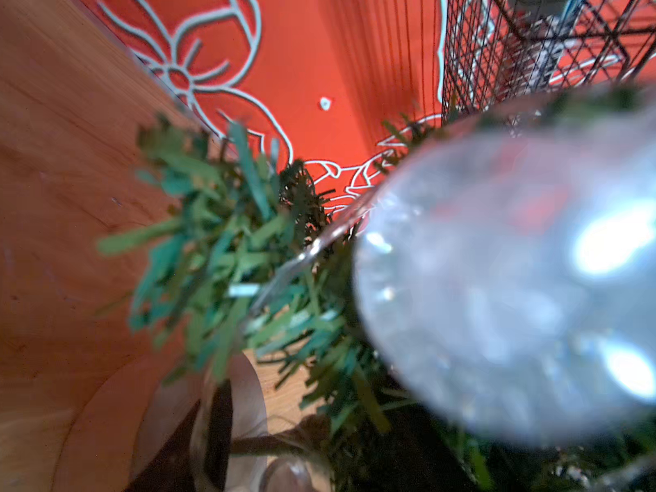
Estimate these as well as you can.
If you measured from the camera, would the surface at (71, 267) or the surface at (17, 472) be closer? the surface at (17, 472)
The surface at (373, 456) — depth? 0.08 metres
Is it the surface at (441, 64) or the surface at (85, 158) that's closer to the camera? the surface at (85, 158)
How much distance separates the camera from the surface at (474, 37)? 0.31 metres
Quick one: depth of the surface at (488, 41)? 0.32 metres
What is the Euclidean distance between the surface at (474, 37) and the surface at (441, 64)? 0.04 metres
